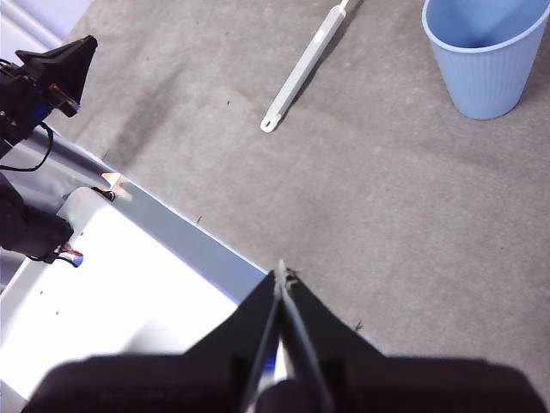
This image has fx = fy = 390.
Depth estimate for the cup seen at (487, 57), please. -> 26 cm
Is the camera closer to the brush handle seen at (302, 71) than to the surface at (104, 224)? -> yes
Where along the depth axis is the surface at (301, 138), counting from the camera? -> 43 cm
What distance is the surface at (467, 327) from the camera at? -> 30 cm
Compare the depth of the surface at (414, 18) and the surface at (500, 248). Which is farther? -> the surface at (414, 18)
Estimate the distance that separates the cup seen at (487, 57) and the brush handle seen at (302, 71). -> 22 cm
Tell me how far into the scene the surface at (299, 186) sits, measured from the camera. -> 41 cm
